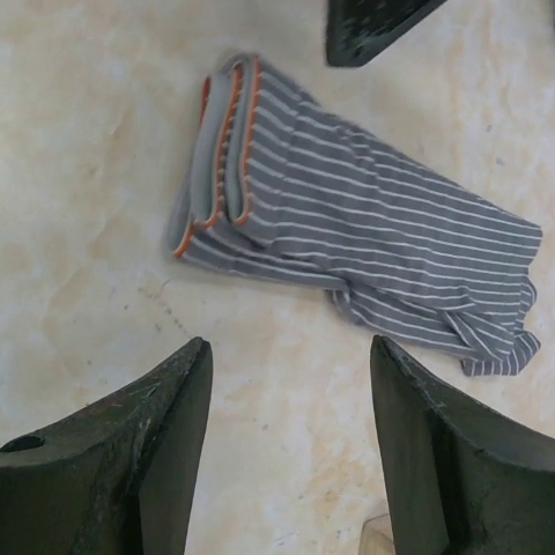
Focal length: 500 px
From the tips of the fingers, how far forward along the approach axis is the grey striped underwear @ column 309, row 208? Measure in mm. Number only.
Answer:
83
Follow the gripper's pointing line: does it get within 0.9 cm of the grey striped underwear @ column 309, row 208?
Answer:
no
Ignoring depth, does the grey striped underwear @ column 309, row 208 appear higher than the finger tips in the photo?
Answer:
yes
